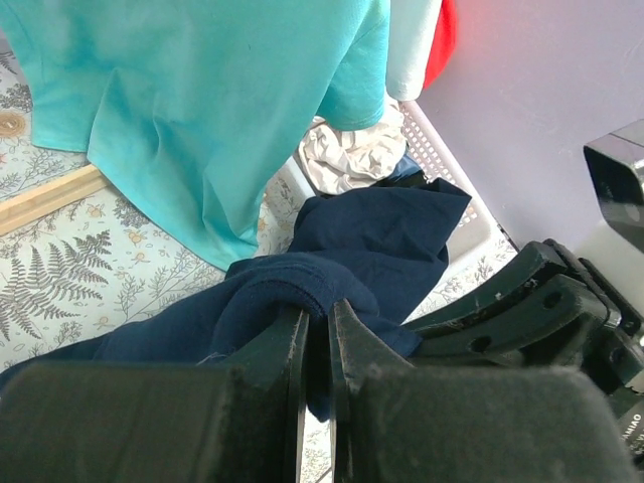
Depth to the spot at (580, 17), please.
Answer: Approx. 56.2 centimetres.
The spot at (45, 27): less than 20 centimetres from camera? True or false?
Answer: False.
Could you figure out which of the spot at (620, 218) and the spot at (15, 308) is farther away?
Answer: The spot at (15, 308).
Report the depth value at the spot at (412, 245).
Answer: Approx. 47.2 centimetres.
What's the camera depth reading for the spot at (302, 286)?
Answer: Approx. 12.0 centimetres.
